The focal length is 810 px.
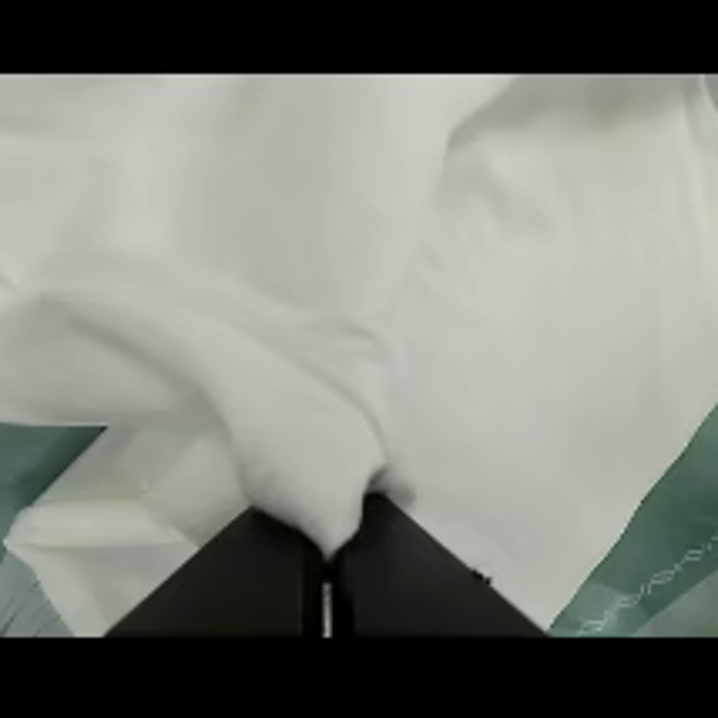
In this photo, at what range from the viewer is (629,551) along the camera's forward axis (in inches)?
18.70

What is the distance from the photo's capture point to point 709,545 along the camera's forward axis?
0.525 meters

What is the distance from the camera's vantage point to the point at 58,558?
0.264 meters

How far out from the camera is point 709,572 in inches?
20.61

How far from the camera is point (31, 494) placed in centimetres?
26.2

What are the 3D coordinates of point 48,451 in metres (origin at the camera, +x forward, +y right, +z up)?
(0.264, -0.103, -0.031)

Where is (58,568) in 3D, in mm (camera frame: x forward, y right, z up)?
(264, -100, -70)

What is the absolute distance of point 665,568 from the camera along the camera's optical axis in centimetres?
49.6

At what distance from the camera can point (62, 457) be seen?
0.873 ft

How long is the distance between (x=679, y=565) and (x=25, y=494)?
0.401m

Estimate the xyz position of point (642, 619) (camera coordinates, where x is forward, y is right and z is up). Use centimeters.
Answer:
(47.9, 16.7, -15.4)

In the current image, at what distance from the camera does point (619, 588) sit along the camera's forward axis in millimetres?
468

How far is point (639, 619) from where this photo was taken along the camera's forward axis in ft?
1.566
